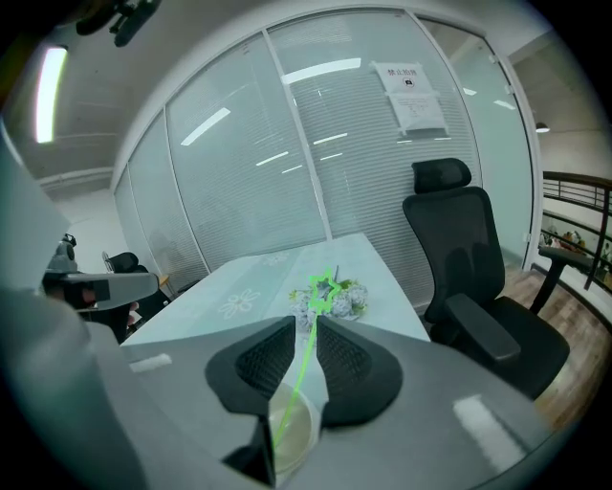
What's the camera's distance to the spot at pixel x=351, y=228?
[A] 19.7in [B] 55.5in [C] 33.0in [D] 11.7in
C
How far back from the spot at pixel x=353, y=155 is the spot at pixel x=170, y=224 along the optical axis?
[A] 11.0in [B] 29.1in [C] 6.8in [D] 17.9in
D
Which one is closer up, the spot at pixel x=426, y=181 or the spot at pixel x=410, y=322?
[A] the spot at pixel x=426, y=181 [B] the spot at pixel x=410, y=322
B
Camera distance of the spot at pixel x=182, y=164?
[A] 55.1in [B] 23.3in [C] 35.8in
C
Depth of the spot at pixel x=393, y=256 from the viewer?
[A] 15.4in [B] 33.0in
B
